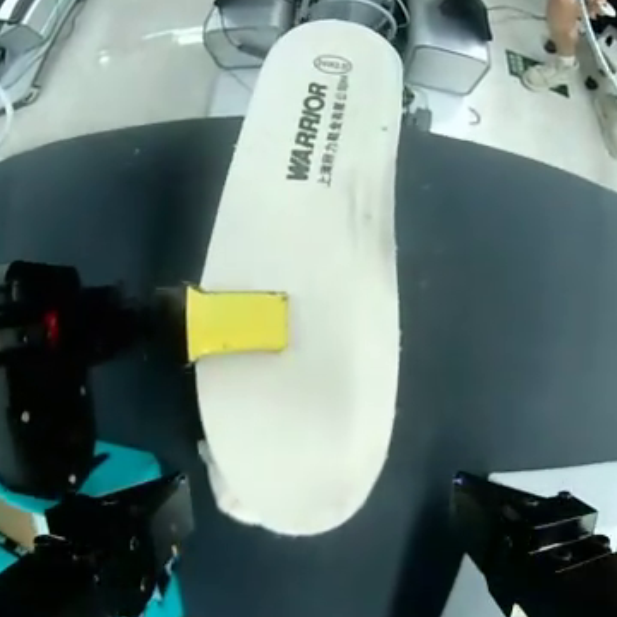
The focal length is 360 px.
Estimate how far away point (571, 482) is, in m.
0.336
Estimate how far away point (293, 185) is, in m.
0.135
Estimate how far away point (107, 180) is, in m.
0.322
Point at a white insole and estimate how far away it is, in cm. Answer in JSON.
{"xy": [295, 420], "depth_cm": 14.7}
